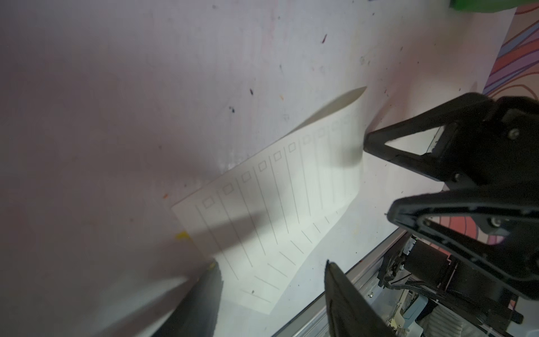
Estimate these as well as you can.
The z-distance from the camera to the white receipt at (261,215) is 10.2 cm.
Depth aside, aligning with the white receipt at (261,215) needs a move of 0.5 cm left and 2.0 cm up.
